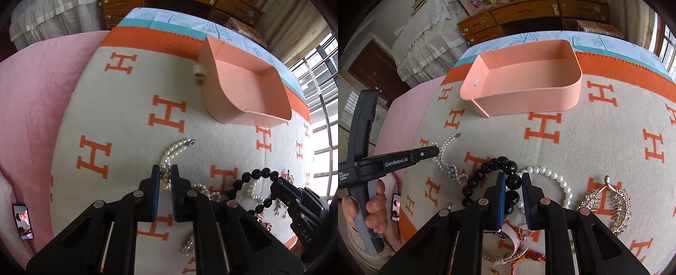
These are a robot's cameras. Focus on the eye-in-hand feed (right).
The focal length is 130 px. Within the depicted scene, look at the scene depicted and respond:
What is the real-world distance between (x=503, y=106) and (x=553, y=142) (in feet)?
0.252

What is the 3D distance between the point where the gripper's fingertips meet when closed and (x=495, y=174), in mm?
38

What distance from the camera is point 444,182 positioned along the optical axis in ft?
0.605

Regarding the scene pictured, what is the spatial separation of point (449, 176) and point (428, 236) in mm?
152

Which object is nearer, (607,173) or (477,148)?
(607,173)

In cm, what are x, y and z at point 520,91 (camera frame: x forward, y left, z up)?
(12.8, -0.8, 5.6)

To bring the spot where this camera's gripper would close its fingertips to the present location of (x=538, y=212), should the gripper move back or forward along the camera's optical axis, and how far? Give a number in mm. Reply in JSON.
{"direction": "back", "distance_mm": 58}

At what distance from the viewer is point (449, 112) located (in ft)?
0.790

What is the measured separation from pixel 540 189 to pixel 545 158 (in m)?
0.059

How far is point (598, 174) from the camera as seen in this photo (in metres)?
0.118

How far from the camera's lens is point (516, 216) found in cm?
13.3

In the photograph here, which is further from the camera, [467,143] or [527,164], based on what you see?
[467,143]

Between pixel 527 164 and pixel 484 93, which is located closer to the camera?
pixel 527 164

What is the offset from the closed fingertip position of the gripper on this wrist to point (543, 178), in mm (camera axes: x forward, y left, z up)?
(9, -33, -1)

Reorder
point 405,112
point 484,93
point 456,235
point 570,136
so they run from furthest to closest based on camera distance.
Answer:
point 405,112
point 484,93
point 570,136
point 456,235

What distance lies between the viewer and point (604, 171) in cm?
11.6

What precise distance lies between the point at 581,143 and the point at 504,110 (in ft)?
0.348

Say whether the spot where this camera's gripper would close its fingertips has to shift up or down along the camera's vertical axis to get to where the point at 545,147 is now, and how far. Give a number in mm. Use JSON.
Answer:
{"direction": "up", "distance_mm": 33}

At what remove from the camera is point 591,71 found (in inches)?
6.38

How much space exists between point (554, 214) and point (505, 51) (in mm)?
251

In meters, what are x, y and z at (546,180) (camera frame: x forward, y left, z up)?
(0.136, -0.038, -0.040)

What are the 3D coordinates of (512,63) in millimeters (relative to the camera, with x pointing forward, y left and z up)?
(219, 1, 159)

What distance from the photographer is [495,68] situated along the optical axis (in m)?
0.234

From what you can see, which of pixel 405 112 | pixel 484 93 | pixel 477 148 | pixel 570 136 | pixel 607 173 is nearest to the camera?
pixel 607 173

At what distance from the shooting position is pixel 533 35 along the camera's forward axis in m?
0.262

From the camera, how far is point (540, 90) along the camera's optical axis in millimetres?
122
